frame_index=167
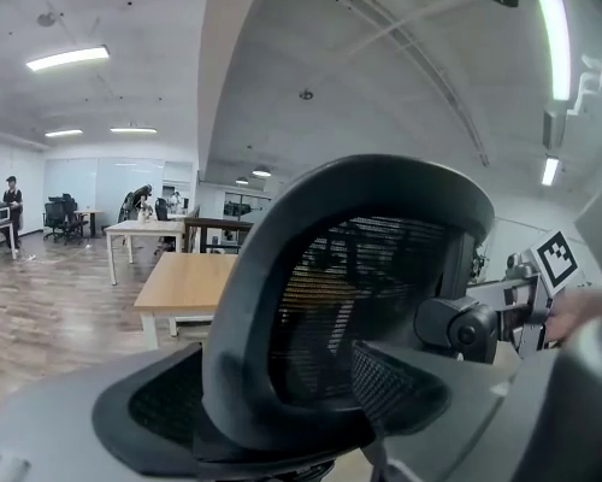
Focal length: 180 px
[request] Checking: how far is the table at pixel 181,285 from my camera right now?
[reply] Around 0.78 m
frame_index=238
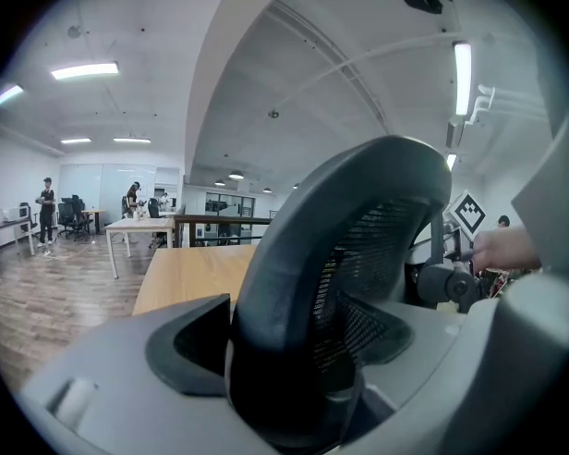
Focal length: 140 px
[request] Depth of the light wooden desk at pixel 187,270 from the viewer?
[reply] Around 0.72 m
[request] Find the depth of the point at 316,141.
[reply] Around 4.00 m
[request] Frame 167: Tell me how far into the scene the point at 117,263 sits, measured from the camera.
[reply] Around 2.29 m
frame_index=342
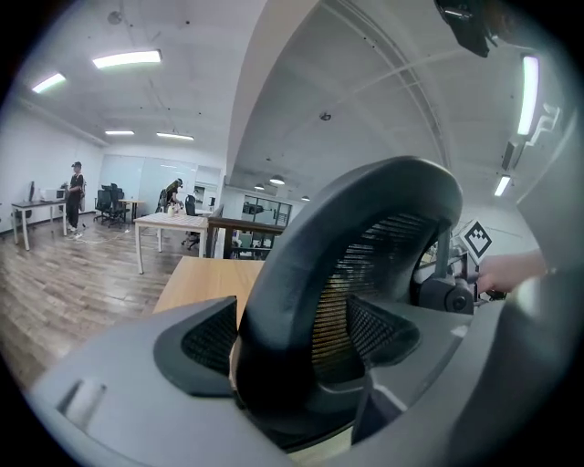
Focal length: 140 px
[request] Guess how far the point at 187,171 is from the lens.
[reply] Around 4.18 m
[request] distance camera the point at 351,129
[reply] Around 2.75 m
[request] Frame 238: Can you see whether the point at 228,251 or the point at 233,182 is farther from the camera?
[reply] The point at 233,182
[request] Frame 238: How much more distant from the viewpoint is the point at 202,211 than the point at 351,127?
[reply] Around 3.25 m
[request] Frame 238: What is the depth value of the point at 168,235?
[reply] Around 1.74 m
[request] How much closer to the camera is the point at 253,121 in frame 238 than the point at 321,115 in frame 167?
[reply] 0.56 m
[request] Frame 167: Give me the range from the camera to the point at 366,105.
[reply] Around 3.12 m
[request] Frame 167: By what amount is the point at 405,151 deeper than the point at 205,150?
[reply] Around 1.57 m
